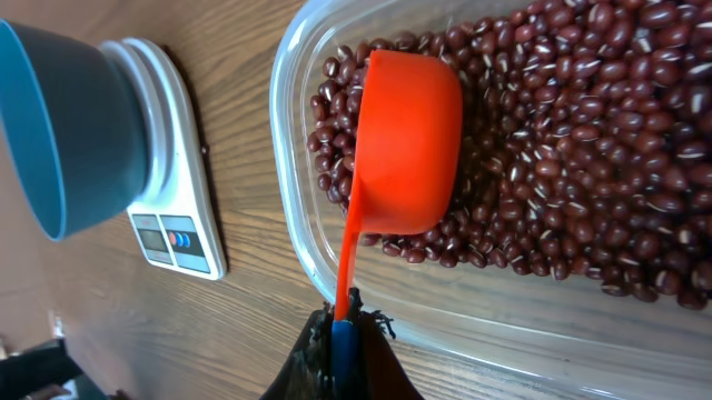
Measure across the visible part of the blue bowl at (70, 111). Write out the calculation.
Physical size ≈ 13.6 cm
Edge pixels: (50, 34), (97, 223)
Apparent size = √((97 − 50)² + (223 − 34)²) = 195 px
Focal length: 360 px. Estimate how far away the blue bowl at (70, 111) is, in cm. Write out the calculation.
Depth = focal length × physical size ÷ apparent size = 360 × 13.6 ÷ 195 = 25.1 cm
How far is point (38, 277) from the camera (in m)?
0.884
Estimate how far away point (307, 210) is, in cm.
14.1
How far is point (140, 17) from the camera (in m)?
0.339
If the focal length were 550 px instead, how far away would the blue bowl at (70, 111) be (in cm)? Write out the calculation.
Depth = focal length × physical size ÷ apparent size = 550 × 13.6 ÷ 195 = 38.4 cm
